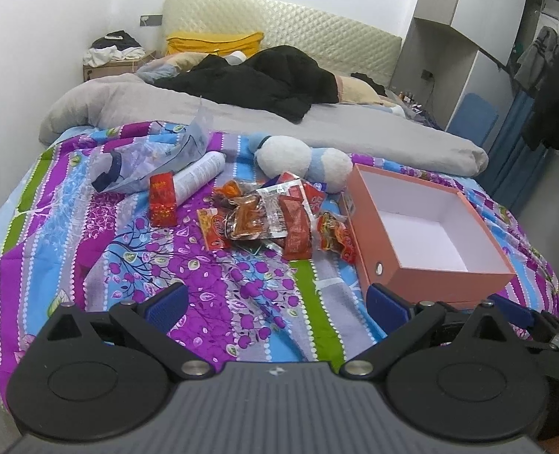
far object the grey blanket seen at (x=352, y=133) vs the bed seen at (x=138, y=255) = The grey blanket.
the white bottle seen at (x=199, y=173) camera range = 0.558 metres.
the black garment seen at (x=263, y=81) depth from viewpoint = 0.843 metres.
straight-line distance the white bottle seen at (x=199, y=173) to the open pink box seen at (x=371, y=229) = 0.361 metres.
